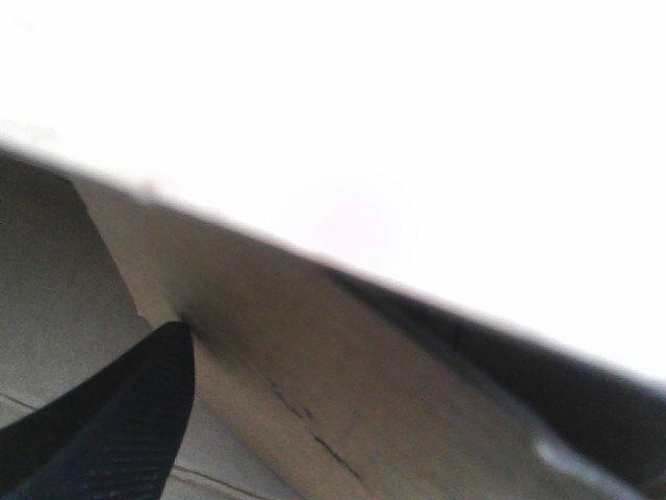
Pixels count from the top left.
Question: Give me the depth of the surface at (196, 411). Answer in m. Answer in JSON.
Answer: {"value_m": 0.209}

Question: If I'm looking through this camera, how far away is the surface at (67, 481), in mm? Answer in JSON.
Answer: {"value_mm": 67}

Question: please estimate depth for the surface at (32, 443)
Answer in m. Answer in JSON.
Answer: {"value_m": 0.071}

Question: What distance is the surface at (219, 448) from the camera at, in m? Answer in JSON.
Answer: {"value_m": 0.202}

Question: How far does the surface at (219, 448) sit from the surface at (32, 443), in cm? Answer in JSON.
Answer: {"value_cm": 14.3}

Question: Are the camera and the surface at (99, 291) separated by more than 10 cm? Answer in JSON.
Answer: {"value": true}

